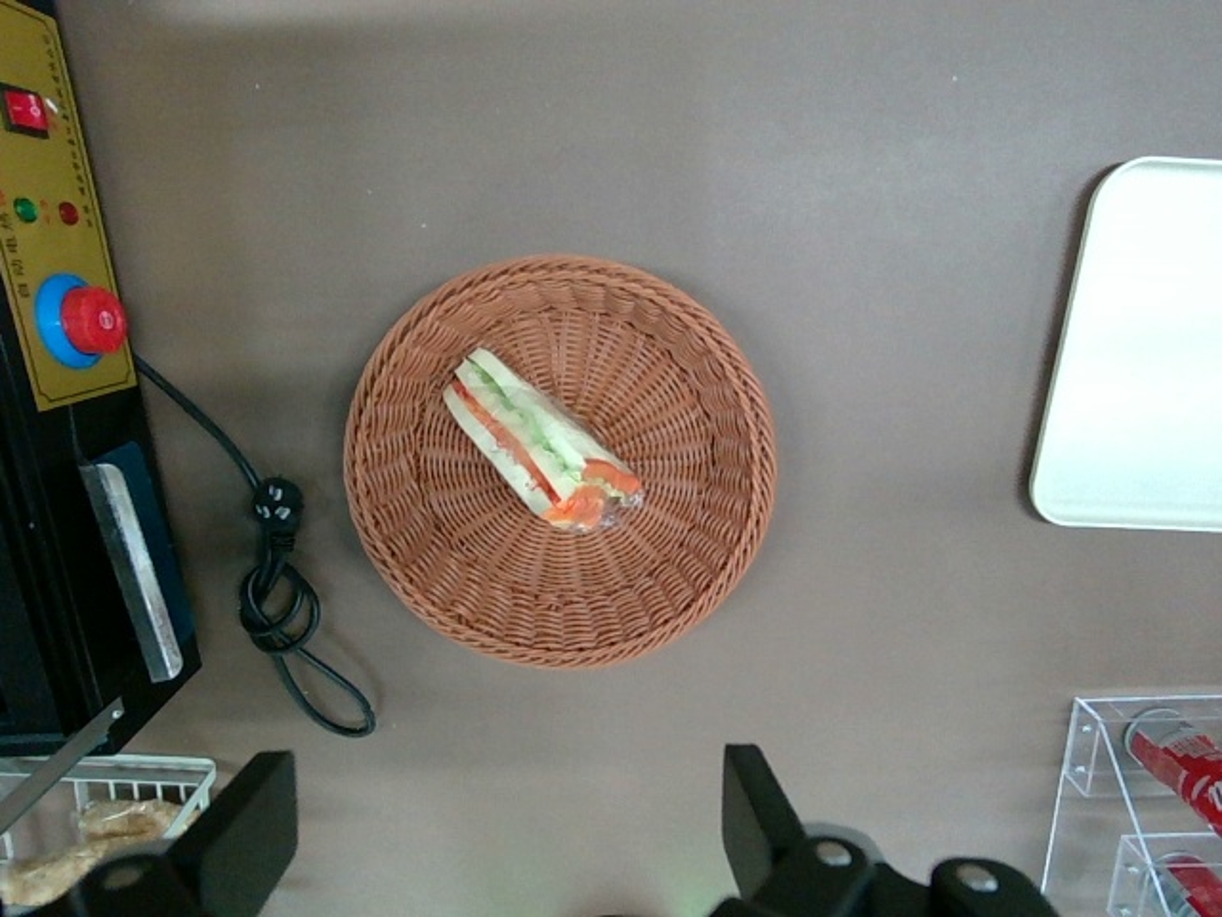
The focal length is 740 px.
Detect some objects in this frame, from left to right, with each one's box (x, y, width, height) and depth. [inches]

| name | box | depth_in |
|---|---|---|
| black machine | [0, 0, 199, 755] | 17.9 |
| white wire basket | [0, 755, 216, 109] | 24.9 |
| packaged bread | [0, 800, 181, 107] | 23.4 |
| round wicker basket | [346, 256, 431, 413] | 20.7 |
| wrapped sandwich | [443, 350, 199, 181] | 18.3 |
| white tray | [1031, 157, 191, 374] | 21.8 |
| red soda can | [1125, 709, 97, 126] | 23.3 |

